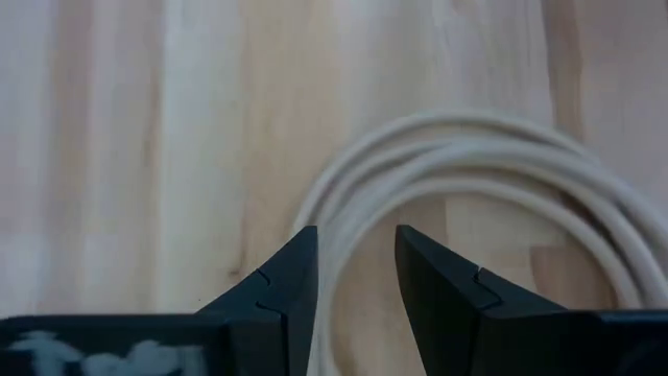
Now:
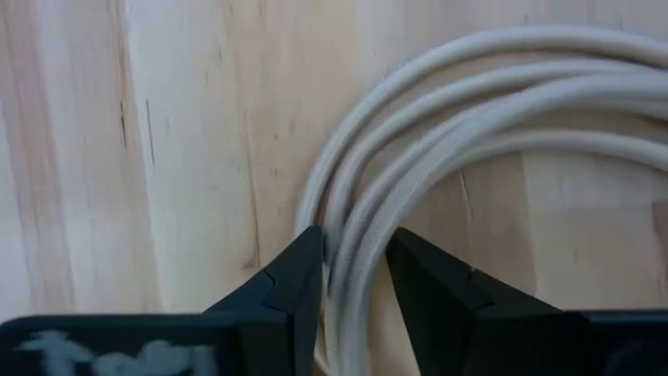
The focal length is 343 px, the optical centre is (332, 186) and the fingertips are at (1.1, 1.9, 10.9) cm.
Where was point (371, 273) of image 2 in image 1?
[336, 285]
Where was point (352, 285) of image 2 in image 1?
[324, 296]
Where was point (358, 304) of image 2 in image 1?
[327, 314]
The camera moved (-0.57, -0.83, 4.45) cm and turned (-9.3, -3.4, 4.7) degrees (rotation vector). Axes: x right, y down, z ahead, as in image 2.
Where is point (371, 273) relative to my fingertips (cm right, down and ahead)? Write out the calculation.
Same point in image 1: (336, 285)
Lens distortion: small
With the camera's turn undone = (336, 285) rotated by (9.3, 3.4, -4.7) degrees = (362, 226)
Parallax in y = 226 - 273 = -47 px
Pixels from centre = 226 - 186 = 40 px
Depth = (focal length * move down - pixels from centre * move ahead) / parallax = (343 * (-0.83) - 40 * 4.45) / (-47) = (-284.69 - 178) / (-47) = -462.69 / (-47) = 9.8 cm
Right of the camera = (x - centre x) * depth / focal length = (371 - 332) * 9.8 / 343 = 1.1 cm
Down from the camera = (y - centre y) * depth / focal length = (273 - 186) * 9.8 / 343 = 2.5 cm
Offset = (right, down, depth) - fingertips = (1.1, 2.5, 9.8) - (1.1, 1.9, 10.9) = (0.0, 0.6, -1.1) cm
Between the fingers? yes
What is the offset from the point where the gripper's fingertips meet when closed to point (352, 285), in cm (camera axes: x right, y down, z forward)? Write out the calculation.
Same point in image 1: (324, 296)
Lens distortion: small
With the camera's turn undone = (324, 296) rotated by (9.3, 3.4, -4.7) degrees = (351, 237)
Parallax in y = 237 - 285 = -48 px
Pixels from centre = 237 - 186 = 51 px
Depth = (focal length * move down - pixels from centre * move ahead) / parallax = (343 * (-0.83) - 51 * 4.45) / (-48) = (-284.69 - 226.95) / (-48) = -511.64 / (-48) = 10.7 cm
Right of the camera = (x - centre x) * depth / focal length = (352 - 332) * 10.7 / 343 = 0.6 cm
Down from the camera = (y - centre y) * depth / focal length = (285 - 186) * 10.7 / 343 = 3.1 cm
Offset = (right, down, depth) - fingertips = (0.6, 3.1, 10.7) - (1.1, 1.9, 10.9) = (-0.5, 1.2, -0.2) cm
Between the fingers? maybe
